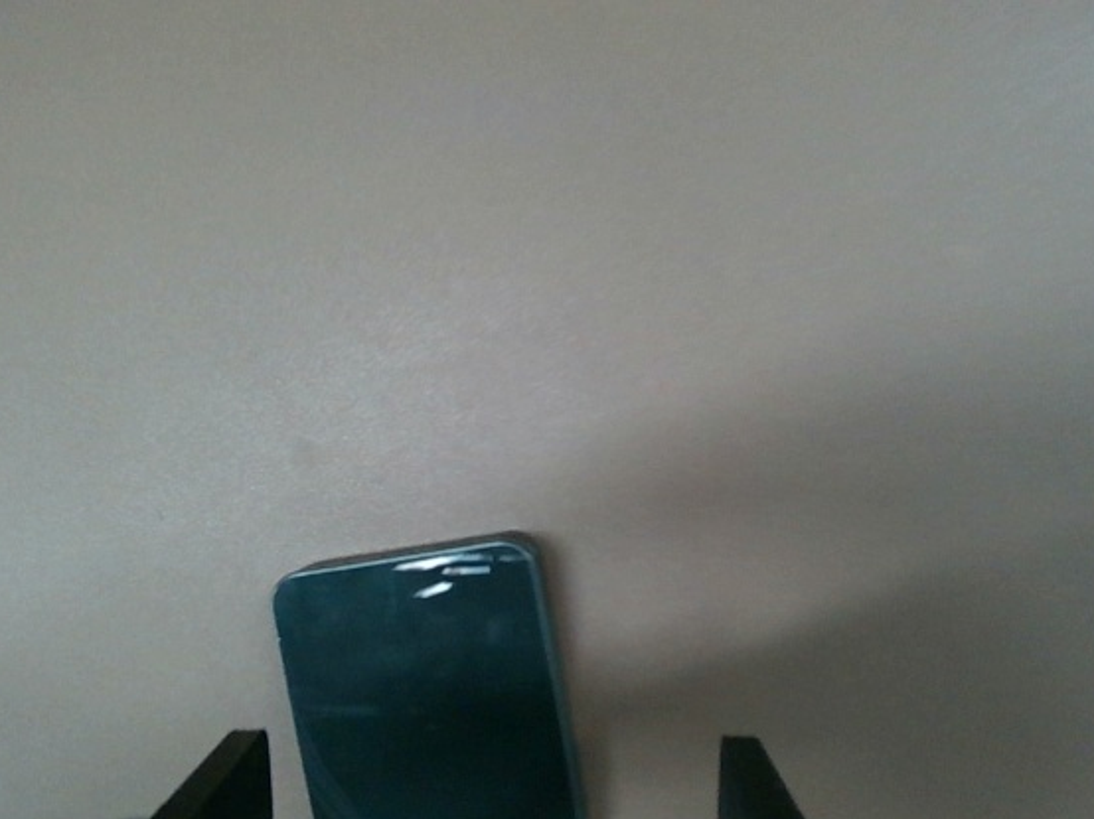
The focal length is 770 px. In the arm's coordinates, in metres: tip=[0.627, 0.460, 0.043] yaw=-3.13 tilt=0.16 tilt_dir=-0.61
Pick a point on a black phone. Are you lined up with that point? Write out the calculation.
Black phone: at (433, 701)
Going straight down, the gripper lands at: (525, 704)
Offset right in the image ≈ -0.025 m
Offset up in the image ≈ 0.000 m
Image right, in the arm's axes = (cos(yaw), sin(yaw)) = (cos(-3.13), sin(-3.13)) = (-1.000, -0.012)
Image up, in the arm's axes = (-sin(yaw), cos(yaw)) = (0.012, -1.000)
Move = offset right × image right + offset up × image up = -0.025 × (-1.000, -0.012) + 0.000 × (0.012, -1.000) = (0.025, 0.000) m
New position = tip + move = (0.627, 0.460) + (0.025, 0.000) = (0.652, 0.460) m
Length of the move = √(0.025² + 0.000²) = 0.025 m
Lined up (within 0.02 m)? 0.025 ≥ 0.02, so no
